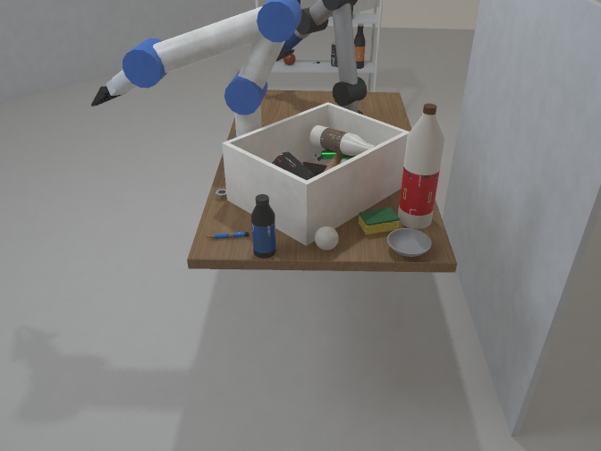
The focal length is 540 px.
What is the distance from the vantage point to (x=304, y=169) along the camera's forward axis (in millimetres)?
1325

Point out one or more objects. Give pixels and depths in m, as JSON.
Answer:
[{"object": "bottle", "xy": [263, 228], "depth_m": 1.215}, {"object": "ball", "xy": [326, 238], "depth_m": 1.250}, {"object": "sponge", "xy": [378, 220], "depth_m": 1.331}]

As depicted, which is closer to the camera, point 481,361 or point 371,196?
point 371,196

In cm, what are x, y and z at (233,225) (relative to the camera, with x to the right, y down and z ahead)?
(-16.8, -0.1, 137.7)

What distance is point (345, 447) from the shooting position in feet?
5.15

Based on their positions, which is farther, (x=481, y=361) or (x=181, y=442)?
(x=481, y=361)

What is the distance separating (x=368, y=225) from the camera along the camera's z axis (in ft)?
4.33

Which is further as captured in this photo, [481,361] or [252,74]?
[481,361]

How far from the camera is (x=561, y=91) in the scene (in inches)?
50.93

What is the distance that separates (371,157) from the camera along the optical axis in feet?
4.44

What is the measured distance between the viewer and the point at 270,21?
142.9 centimetres

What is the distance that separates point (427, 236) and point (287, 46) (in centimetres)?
102.3

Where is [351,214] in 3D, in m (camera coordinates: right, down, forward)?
(0.133, -0.029, 1.393)

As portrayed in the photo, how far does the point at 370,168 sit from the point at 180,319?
1.02 m

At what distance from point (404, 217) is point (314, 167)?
30.3cm

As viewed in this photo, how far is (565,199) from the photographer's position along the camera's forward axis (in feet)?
4.14

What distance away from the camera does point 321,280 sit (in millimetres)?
2194

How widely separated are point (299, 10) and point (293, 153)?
39.1 cm
